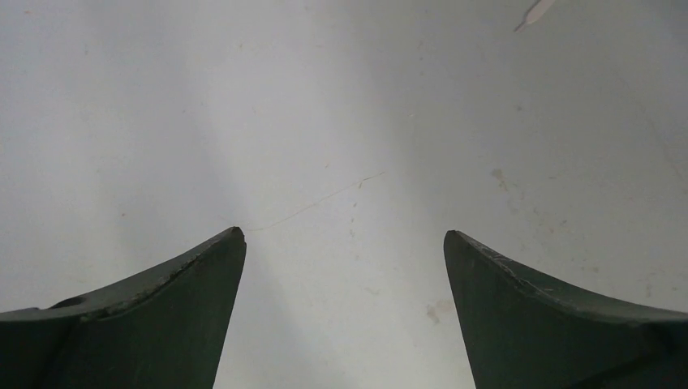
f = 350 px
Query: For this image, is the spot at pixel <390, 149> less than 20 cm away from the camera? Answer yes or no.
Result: No.
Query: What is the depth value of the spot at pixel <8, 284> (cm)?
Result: 32.9 cm.
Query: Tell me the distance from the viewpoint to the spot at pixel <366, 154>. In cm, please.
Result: 34.5 cm.
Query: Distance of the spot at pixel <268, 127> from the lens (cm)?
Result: 34.3 cm.
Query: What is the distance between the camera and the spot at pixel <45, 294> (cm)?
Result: 32.9 cm.
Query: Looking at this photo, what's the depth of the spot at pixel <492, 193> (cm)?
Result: 34.8 cm.
